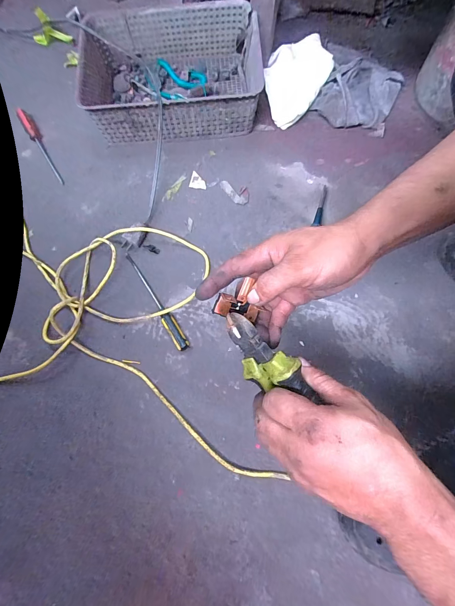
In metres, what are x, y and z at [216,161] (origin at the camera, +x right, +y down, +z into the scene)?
(-0.022, -0.289, 0.589)

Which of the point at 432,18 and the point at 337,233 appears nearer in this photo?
the point at 337,233

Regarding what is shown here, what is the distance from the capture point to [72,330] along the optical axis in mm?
472

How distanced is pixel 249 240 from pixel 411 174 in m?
0.323

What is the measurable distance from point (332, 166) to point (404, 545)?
0.589m

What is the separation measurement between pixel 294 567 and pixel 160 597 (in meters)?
0.182

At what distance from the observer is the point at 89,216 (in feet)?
1.880

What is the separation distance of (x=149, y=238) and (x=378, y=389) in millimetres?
470

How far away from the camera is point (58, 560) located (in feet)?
1.308

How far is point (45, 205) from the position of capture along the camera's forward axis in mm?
573

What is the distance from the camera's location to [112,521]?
16.20 inches

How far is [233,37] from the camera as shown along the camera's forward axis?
0.627 m

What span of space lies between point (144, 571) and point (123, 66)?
3.110 feet

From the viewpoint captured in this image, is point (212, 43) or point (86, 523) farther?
point (212, 43)

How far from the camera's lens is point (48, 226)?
0.561 metres

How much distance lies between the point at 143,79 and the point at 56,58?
0.863 ft

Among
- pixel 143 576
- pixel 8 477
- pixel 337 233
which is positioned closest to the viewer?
pixel 337 233

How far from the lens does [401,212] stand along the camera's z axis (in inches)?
9.23

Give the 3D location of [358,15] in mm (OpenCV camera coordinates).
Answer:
(319, -703, 705)

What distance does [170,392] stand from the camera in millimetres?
454

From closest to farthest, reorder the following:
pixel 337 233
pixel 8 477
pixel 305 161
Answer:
pixel 337 233
pixel 8 477
pixel 305 161

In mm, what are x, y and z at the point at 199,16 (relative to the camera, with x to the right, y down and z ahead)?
(-58, -591, 596)

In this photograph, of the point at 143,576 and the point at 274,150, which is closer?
the point at 143,576
